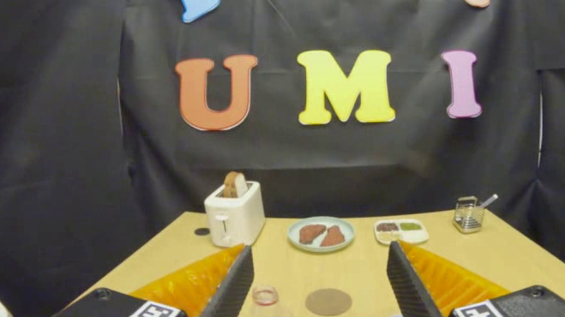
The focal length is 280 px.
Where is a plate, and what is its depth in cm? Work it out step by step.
Position in the image: (321, 234)
Edges: (287, 235), (354, 235)
Size in the image = 354 - 287 = 67 px
True size ≈ 19.4 cm
Distance from the camera = focal length * true size / size in the image = 280 * 19.4 / 67 = 81.1 cm
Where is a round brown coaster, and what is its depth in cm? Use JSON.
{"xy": [327, 302], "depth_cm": 47.7}
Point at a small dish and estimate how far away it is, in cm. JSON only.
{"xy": [400, 232], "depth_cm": 76.0}
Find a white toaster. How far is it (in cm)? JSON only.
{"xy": [233, 214], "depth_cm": 69.3}
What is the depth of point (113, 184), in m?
0.851
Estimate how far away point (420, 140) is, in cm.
98.0
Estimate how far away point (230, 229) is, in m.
0.697
